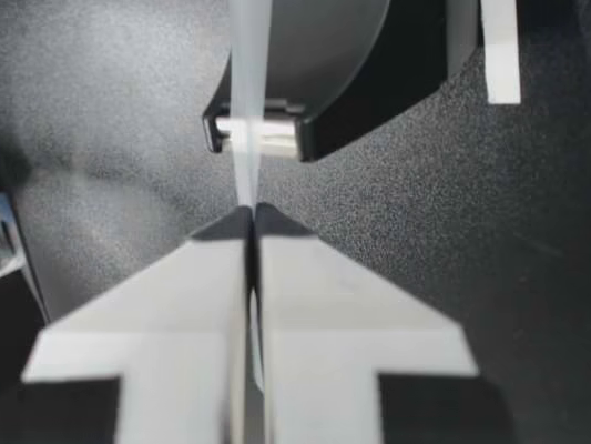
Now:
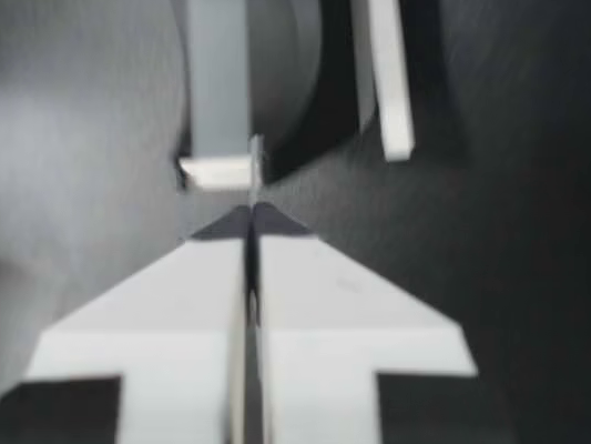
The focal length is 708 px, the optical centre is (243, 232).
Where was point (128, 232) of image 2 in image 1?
[197, 160]
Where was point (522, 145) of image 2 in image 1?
out of view
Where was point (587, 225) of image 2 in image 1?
out of view
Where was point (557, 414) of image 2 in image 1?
out of view
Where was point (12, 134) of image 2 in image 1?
[83, 43]
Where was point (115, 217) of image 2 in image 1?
[184, 142]
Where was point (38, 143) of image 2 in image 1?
[107, 54]
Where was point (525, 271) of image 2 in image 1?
out of view
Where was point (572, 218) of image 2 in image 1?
out of view
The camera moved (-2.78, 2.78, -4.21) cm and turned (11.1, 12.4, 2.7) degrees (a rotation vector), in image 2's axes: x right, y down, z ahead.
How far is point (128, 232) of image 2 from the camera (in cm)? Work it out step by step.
In image 1: (197, 160)
Lens distortion: small
Corrected for the turn = (197, 160) rotated by (-11.1, -12.4, -2.7) degrees = (38, 304)
Parallax in x = 38 - 128 = -90 px
Pixels from centre = 38 - 243 = -205 px
Depth = (focal length * move right - pixels from centre * move ahead) / parallax = (708 * (-2.78) - (-205) * (-4.21)) / (-90) = (-1968.24 - 863.05) / (-90) = -2831.29 / (-90) = 31.5 cm
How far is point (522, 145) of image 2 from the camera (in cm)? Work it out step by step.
In image 1: out of view, so can't triangulate
Depth by eye ~ 21.5 cm
